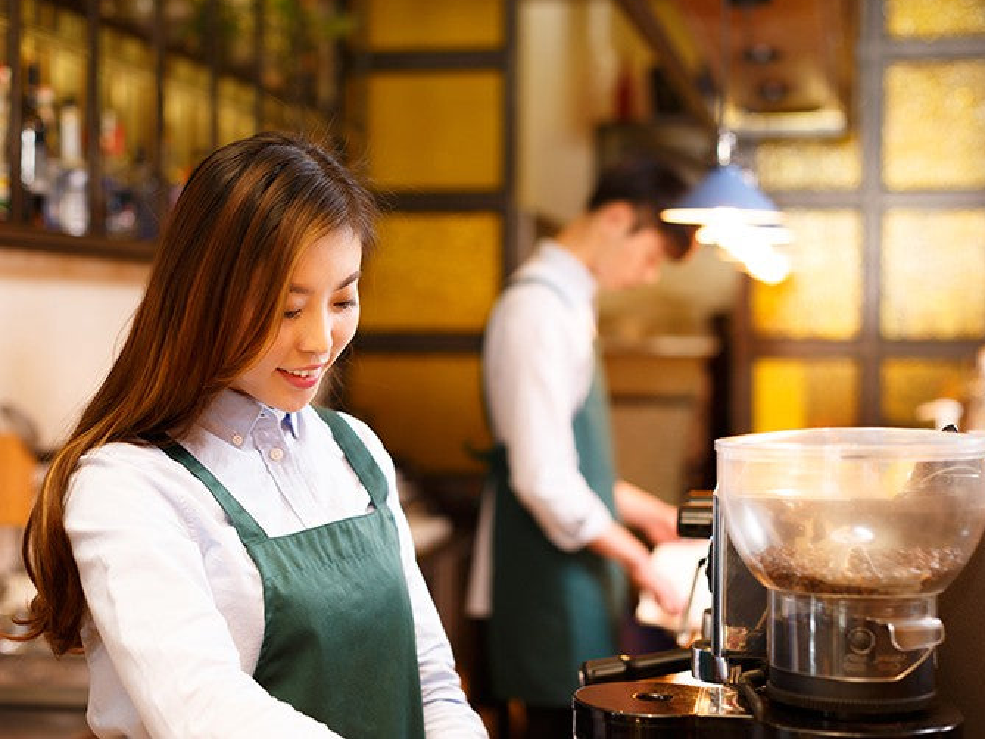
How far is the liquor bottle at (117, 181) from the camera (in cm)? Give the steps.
Endpoints: (111, 108), (122, 235)
Actual size: about 31.1 cm
Size in the image = sqrt((122 - 111)^2 + (235 - 108)^2) = 127 px
Focal length: about 1430 px
Depth = focal length * actual size / size in the image = 1430 * 31.1 / 127 = 350.2 cm
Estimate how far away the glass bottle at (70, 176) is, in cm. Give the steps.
Endpoints: (65, 101), (71, 235)
Actual size: about 30.4 cm
Size in the image = sqrt((71 - 65)^2 + (235 - 101)^2) = 134 px
Depth = focal length * actual size / size in the image = 1430 * 30.4 / 134 = 324.4 cm
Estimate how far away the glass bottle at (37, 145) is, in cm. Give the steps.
Endpoints: (39, 64), (39, 224)
Actual size: about 34.9 cm
Size in the image = 224 - 64 = 160 px
Depth = focal length * actual size / size in the image = 1430 * 34.9 / 160 = 311.9 cm
